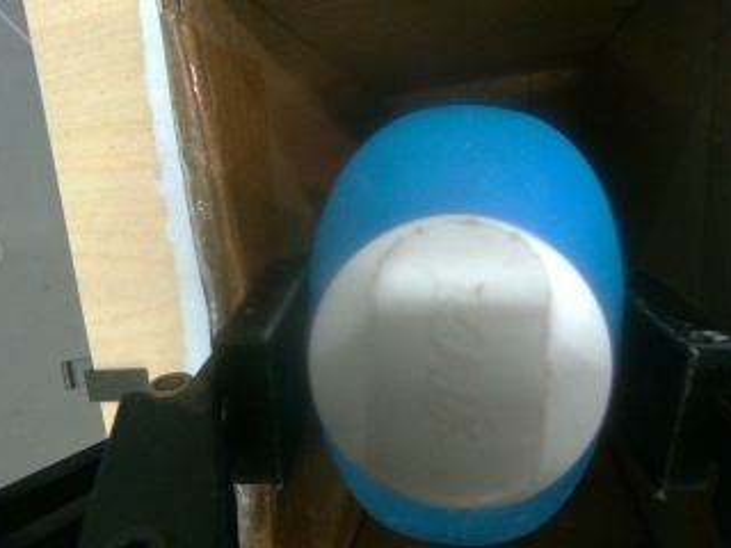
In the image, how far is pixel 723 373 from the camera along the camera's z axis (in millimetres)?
65

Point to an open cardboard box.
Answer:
(227, 172)

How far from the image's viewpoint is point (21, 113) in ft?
3.712

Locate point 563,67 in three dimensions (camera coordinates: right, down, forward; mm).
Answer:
(91, -95, 221)

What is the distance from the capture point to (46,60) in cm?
30.5

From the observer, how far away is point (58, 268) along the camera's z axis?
3.853 ft

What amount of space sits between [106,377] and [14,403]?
119.3 cm

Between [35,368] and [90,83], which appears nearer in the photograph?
[90,83]

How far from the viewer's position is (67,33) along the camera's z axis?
0.297 m

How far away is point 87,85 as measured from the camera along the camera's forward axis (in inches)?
11.77

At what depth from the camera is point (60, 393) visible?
123.3 cm

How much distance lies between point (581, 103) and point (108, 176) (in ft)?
0.874

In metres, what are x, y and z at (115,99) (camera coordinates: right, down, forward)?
(-0.143, -0.100, 0.295)

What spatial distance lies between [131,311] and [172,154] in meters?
0.103

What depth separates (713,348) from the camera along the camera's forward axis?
6.4 cm

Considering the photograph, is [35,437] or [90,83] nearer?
[90,83]

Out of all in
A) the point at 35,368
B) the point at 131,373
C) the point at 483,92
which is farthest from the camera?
the point at 35,368

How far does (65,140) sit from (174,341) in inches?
5.41
